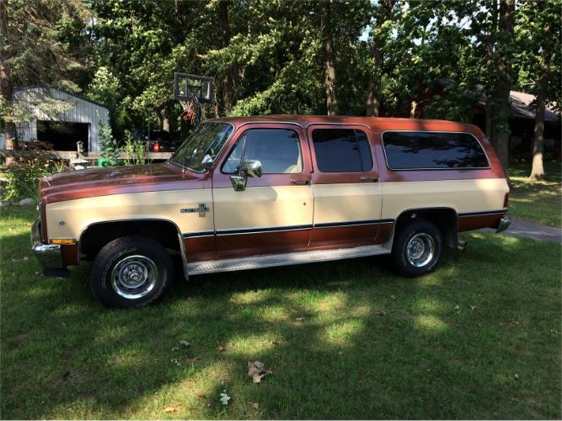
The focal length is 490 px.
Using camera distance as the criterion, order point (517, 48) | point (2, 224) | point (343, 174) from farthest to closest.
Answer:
1. point (517, 48)
2. point (2, 224)
3. point (343, 174)

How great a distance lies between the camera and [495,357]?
4156mm

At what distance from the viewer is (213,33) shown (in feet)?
70.3

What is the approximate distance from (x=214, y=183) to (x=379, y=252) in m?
2.25

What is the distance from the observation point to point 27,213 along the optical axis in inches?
364

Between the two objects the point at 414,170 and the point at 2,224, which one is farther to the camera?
the point at 2,224

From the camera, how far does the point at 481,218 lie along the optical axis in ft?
21.7

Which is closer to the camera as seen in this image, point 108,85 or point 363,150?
point 363,150

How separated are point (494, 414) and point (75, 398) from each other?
9.53 ft

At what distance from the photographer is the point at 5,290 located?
5.24 meters

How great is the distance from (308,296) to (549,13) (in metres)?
14.3

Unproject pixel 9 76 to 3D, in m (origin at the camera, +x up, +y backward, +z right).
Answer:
(3.96, -14.43, -8.05)

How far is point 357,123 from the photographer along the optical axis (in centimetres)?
598

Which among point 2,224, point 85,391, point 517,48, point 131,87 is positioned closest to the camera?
point 85,391

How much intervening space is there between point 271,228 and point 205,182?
890 mm

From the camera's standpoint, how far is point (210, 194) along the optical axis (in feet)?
16.4

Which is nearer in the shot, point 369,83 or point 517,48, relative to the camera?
point 517,48

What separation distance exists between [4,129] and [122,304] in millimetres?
11787

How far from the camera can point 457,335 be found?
4.56 meters

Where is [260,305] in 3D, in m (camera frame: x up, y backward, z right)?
(-1.00, -5.10, -0.22)

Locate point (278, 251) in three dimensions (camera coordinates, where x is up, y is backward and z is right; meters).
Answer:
(-0.46, -5.48, -0.03)

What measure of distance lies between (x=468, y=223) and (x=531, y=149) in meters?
32.2

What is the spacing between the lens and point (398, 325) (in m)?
4.74
